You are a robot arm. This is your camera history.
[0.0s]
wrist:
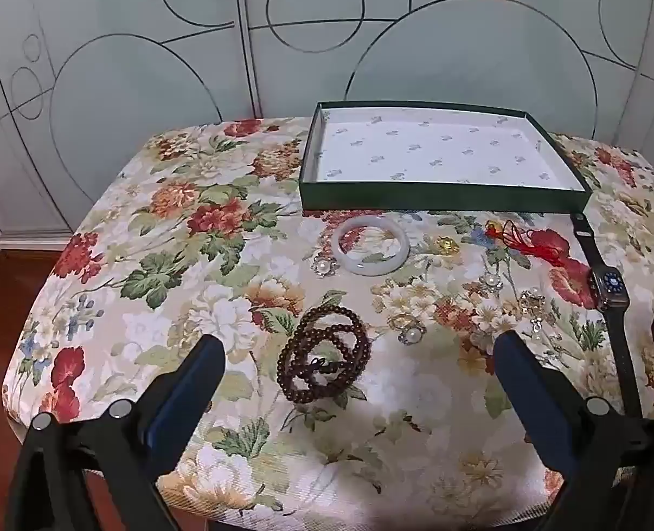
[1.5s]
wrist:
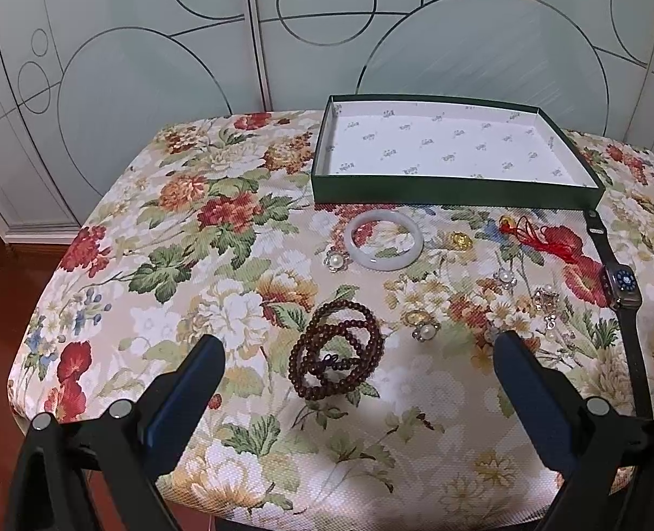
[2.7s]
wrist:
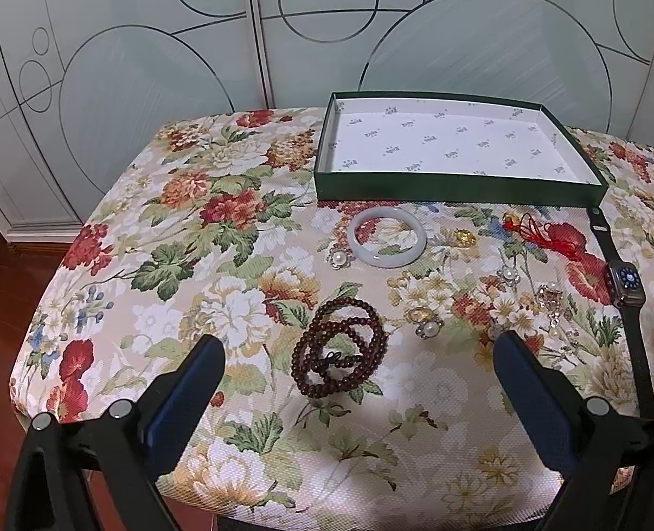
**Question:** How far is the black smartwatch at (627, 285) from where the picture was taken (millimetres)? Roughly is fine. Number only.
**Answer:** 202

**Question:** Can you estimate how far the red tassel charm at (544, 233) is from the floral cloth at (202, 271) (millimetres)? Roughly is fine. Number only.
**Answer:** 328

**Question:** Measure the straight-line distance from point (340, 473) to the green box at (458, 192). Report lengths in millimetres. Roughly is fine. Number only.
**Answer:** 265

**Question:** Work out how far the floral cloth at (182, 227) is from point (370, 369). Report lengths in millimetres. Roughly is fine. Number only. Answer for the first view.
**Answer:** 246

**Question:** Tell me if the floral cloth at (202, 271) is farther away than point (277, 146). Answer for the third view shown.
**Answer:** Nope.

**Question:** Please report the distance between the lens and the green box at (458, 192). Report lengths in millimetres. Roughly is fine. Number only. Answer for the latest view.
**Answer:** 300

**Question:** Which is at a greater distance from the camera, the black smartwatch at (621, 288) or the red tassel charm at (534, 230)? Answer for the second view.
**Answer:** red tassel charm

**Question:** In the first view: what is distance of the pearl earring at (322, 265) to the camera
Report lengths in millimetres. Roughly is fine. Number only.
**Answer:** 281

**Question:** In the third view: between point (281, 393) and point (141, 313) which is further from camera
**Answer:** point (141, 313)

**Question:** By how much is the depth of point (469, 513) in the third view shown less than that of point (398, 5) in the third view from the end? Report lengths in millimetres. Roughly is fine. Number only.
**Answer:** 221

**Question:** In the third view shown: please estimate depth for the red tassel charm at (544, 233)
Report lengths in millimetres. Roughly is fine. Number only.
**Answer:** 275

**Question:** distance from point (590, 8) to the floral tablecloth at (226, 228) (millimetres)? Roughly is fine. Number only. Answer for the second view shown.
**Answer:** 635

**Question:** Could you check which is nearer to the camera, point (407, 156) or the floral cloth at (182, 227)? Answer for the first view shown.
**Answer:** floral cloth at (182, 227)

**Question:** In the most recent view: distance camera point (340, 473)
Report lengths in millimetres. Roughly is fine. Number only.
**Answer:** 174

